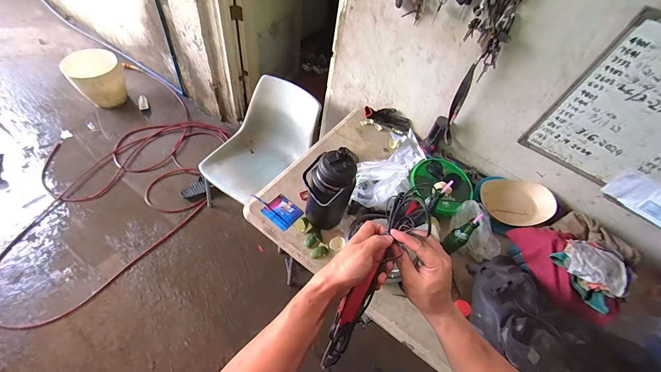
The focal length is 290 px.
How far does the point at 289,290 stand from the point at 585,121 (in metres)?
1.467

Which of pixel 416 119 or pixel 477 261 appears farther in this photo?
pixel 416 119

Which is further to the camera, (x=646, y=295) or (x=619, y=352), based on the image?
(x=646, y=295)

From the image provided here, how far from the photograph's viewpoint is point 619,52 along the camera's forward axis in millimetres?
775

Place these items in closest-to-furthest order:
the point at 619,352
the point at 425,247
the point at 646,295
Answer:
the point at 425,247
the point at 619,352
the point at 646,295

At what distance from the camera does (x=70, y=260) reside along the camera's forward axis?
151.7 centimetres

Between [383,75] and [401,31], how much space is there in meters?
0.199

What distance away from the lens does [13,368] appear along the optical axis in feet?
4.021

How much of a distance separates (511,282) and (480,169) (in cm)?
62.7

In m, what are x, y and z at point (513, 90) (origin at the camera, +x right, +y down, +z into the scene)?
(0.621, -0.325, 0.982)

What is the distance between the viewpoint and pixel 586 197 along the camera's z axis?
106.6cm

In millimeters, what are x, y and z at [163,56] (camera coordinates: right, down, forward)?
(-1275, -985, 2207)

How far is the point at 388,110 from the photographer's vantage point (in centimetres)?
131.6

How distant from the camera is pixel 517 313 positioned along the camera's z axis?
2.337 ft

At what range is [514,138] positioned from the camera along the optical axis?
3.541ft

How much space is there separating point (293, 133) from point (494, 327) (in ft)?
3.880

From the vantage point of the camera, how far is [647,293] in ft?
3.433

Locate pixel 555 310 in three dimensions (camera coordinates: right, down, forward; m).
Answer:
(0.588, 0.326, 0.757)

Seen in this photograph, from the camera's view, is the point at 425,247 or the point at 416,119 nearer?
the point at 425,247

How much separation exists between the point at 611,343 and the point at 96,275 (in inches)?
80.56

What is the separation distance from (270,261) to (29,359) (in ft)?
3.569

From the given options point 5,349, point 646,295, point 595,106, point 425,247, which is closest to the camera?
point 425,247

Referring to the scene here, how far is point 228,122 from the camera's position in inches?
87.01
